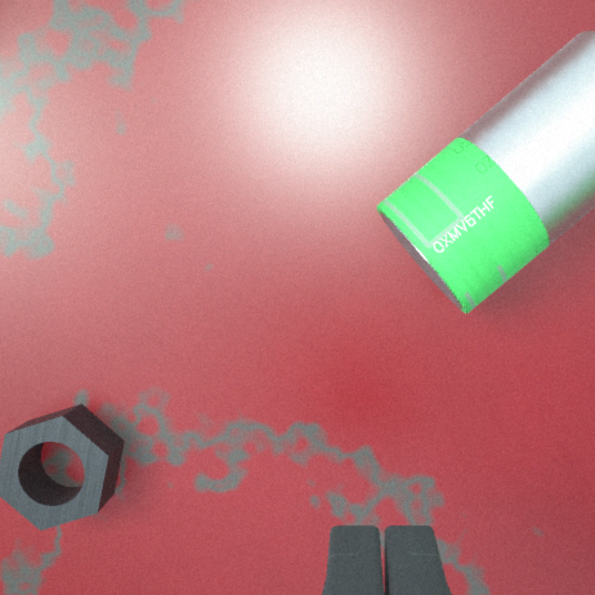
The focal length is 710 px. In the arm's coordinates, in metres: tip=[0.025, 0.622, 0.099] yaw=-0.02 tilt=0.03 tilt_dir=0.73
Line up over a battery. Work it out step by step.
Battery: at (531, 168)
Going straight down, the gripper lands at: (368, 469)
Gap right in the image ≈ 0.033 m
Gap up in the image ≈ 0.076 m
Image right, in the arm's axes = (cos(yaw), sin(yaw)) = (cos(-0.02), sin(-0.02)) = (1.000, -0.020)
Image up, in the arm's axes = (-sin(yaw), cos(yaw)) = (0.020, 1.000)
Move = gap right × image right + gap up × image up = 0.033 × (1.000, -0.020) + 0.076 × (0.020, 1.000) = (0.035, 0.075) m
Target = tip + move = (0.025, 0.622) + (0.035, 0.075) = (0.060, 0.697) m
Length of the move = √(0.035² + 0.075²) = 0.083 m
Lined up already (within 0.02 m)? 0.083 ≥ 0.02, so no
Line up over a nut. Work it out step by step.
Nut: at (39, 487)
Going straight down, the gripper lands at: (368, 469)
Gap right in the image ≈ -0.084 m
Gap up in the image ≈ -0.002 m
Image right, in the arm's axes = (cos(yaw), sin(yaw)) = (cos(-0.02), sin(-0.02)) = (1.000, -0.020)
Image up, in the arm's axes = (-sin(yaw), cos(yaw)) = (0.020, 1.000)
Move = gap right × image right + gap up × image up = -0.084 × (1.000, -0.020) + (-0.002) × (0.020, 1.000) = (-0.084, 0.000) m
Target = tip + move = (0.025, 0.622) + (-0.084, 0.000) = (-0.059, 0.622) m
Length of the move = √((-0.084)² + 0.000²) = 0.084 m
Lined up already (within 0.02 m)? 0.084 ≥ 0.02, so no
